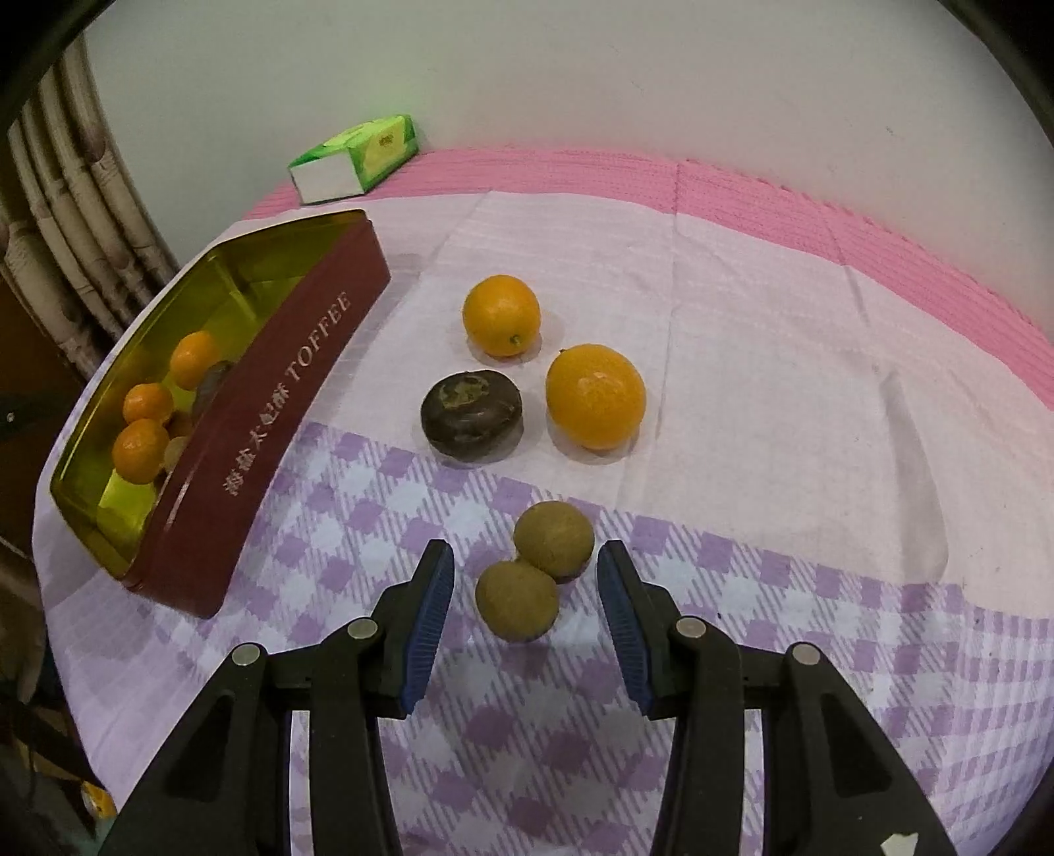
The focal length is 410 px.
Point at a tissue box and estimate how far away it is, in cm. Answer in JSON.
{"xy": [353, 162], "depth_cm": 30.7}
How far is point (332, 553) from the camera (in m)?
0.14
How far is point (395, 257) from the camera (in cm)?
24.8
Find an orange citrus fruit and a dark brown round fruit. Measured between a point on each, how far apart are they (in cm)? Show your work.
Orange citrus fruit: at (594, 390), depth: about 13.3 cm
Dark brown round fruit: at (470, 411), depth: about 14.2 cm
Offset in the image plane: about 4.3 cm
Depth offset = 14.2 - 13.3 = 0.9 cm
Straight-line distance = sqrt(offset in the image plane^2 + depth offset^2) = sqrt(4.3^2 + 0.9^2) = 4.4 cm
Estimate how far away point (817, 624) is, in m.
0.11
